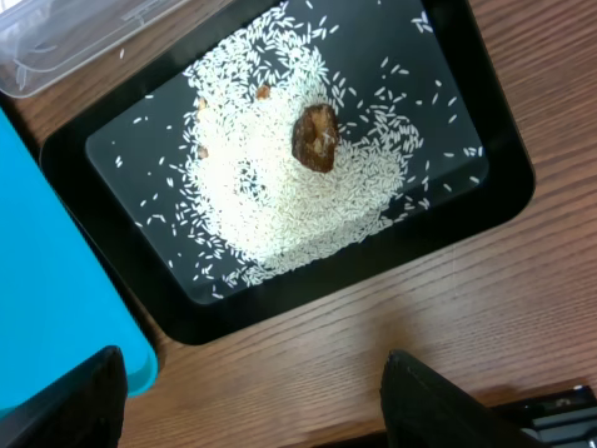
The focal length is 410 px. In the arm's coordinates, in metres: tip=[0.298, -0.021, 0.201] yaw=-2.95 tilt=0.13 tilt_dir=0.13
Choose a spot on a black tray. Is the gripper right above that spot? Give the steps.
Black tray: pixel (195, 318)
Going straight down, the gripper lands at: (292, 156)
Error right in the image ≈ -0.074 m
Error up in the image ≈ -0.141 m
Image right, in the arm's axes = (cos(yaw), sin(yaw)) = (cos(-2.95), sin(-2.95)) = (-0.982, -0.190)
Image up, in the arm's axes = (-sin(yaw), cos(yaw)) = (0.190, -0.982)
Move = error right · image right + error up · image up = -0.074 · (-0.982, -0.190) + (-0.141) · (0.190, -0.982) = (0.046, 0.153) m
New position = tip + move = (0.298, -0.021) + (0.046, 0.153) = (0.344, 0.132) m
Length of the move = √(0.046² + 0.153²) = 0.160 m
Lined up (within 0.02 m)? 0.160 ≥ 0.02, so no
